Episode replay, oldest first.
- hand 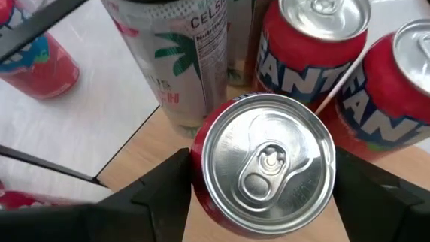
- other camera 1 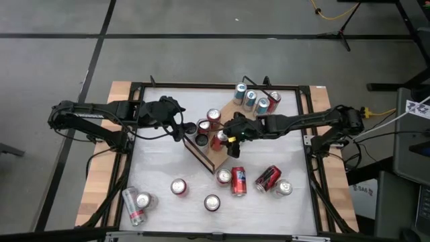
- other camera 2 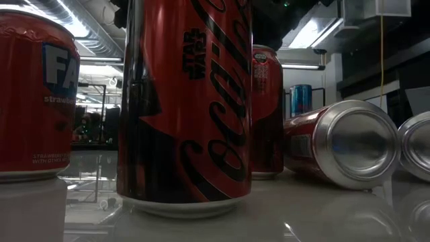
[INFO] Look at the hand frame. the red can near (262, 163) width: 5.5 cm.
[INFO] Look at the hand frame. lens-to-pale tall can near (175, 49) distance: 11.4 cm.
